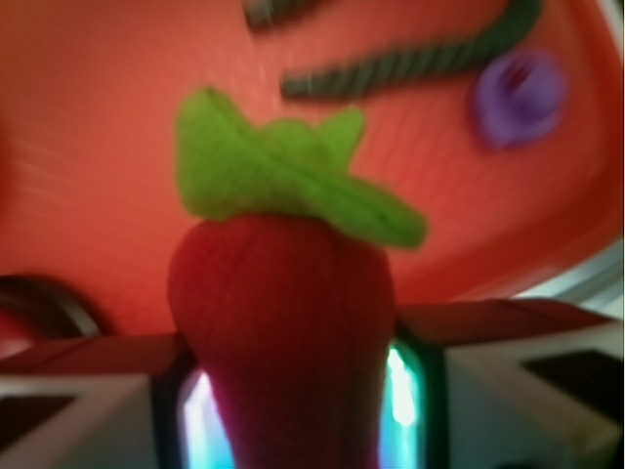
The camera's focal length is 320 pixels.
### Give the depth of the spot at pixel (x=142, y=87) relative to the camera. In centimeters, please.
12.0 centimeters

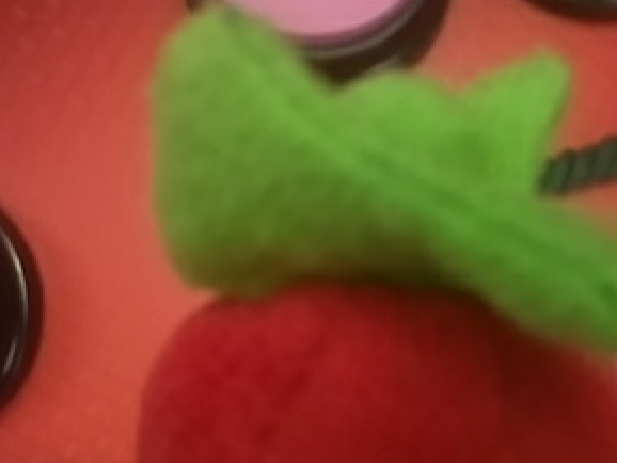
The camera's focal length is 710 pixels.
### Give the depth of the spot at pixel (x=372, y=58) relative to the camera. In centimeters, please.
22.2 centimeters

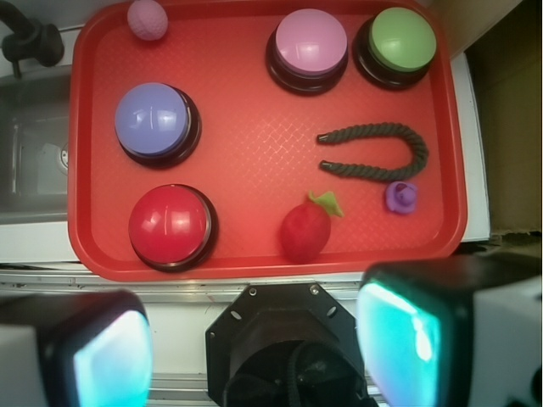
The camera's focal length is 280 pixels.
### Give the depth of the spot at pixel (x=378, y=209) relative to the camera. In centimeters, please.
29.1 centimeters

